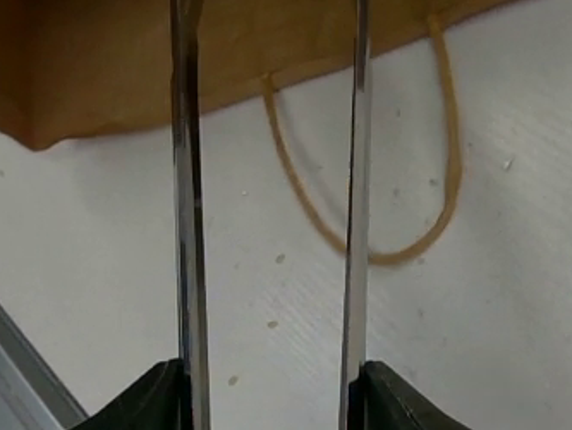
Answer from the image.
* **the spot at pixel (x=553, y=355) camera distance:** 24 centimeters
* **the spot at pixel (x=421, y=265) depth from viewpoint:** 27 centimeters
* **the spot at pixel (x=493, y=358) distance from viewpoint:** 25 centimeters
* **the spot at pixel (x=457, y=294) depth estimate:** 26 centimeters
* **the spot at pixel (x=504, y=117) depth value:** 26 centimeters
